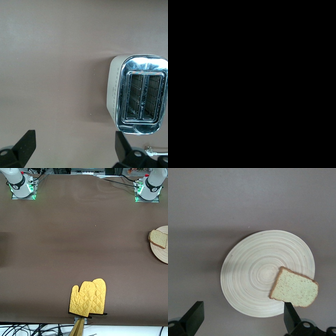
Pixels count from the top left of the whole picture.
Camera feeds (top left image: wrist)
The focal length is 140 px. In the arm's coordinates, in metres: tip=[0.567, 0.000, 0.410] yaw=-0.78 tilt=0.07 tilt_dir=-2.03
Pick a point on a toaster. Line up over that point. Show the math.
Toaster: at (140, 95)
Spot straight below the gripper: (79, 81)
Gap right in the picture ~ 0.184 m
Gap up in the picture ~ -0.017 m
Picture right, in the arm's axes = (cos(yaw), sin(yaw)) = (cos(-0.78), sin(-0.78)) = (0.711, -0.703)
Picture up, in the arm's axes = (-sin(yaw), cos(yaw)) = (0.703, 0.711)
Move = gap right * picture right + gap up * picture up = 0.184 * (0.711, -0.703) + (-0.017) * (0.703, 0.711) = (0.119, -0.141) m
Goal = tip + move = (0.567, 0.000) + (0.119, -0.141) = (0.686, -0.141) m
Length of the move = sqrt(0.119**2 + (-0.141)**2) = 0.185 m
Already lined up (within 0.02 m)? 0.185 >= 0.02, so no
